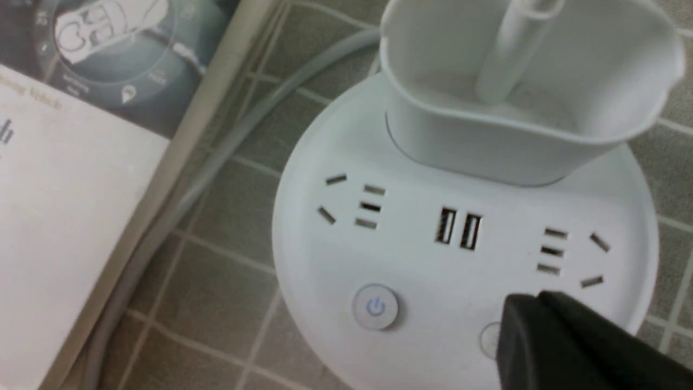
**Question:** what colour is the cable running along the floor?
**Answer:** The cable is grey.

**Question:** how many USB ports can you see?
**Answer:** Two USB ports.

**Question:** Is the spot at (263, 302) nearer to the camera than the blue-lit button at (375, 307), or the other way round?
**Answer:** In this photo, of the blue-lit button at (375, 307) and the spot at (263, 302), the one closer to the camera is the blue-lit button at (375, 307).

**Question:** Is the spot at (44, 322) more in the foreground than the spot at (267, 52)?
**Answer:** Yes.

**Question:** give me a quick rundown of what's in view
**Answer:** A round white power strip with sockets, USB ports and buttons sits on a dark tiled surface, with an open white container at its top edge. A cable runs off to the left beside a printed page or box showing a dial. A dark shape, probably part of the gripper, pokes in at the bottom right.

